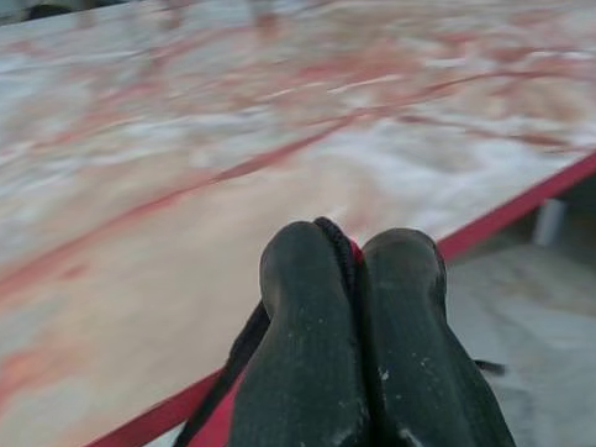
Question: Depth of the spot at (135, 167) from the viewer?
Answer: about 293 millimetres

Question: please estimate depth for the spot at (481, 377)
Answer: about 66 millimetres

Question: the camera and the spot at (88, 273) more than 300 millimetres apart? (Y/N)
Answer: N

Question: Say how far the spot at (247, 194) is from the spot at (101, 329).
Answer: about 102 millimetres

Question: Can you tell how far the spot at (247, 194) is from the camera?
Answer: about 258 millimetres

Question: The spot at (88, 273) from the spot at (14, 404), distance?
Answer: about 66 millimetres

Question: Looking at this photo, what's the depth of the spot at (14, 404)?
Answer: about 160 millimetres

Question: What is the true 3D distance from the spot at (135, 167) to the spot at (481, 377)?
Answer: about 262 millimetres

